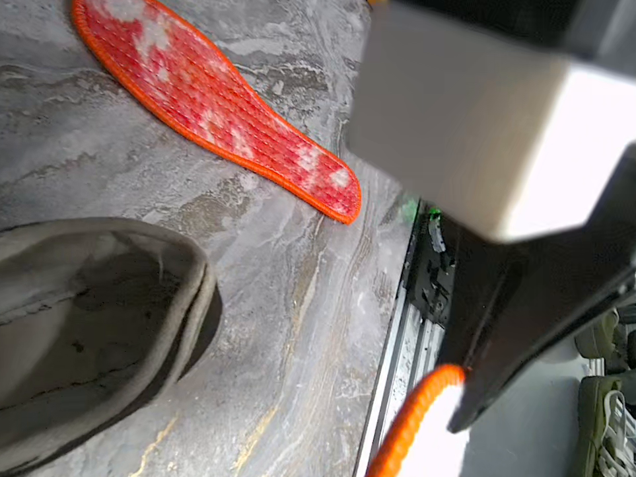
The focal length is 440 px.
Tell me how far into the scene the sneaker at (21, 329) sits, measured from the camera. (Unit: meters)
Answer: 0.213
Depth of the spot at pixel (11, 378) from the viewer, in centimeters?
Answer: 20.5
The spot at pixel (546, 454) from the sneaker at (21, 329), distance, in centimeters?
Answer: 59.5
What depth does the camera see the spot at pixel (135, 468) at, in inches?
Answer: 9.5
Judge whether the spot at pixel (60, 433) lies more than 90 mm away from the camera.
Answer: yep
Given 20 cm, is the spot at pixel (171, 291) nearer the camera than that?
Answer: nope
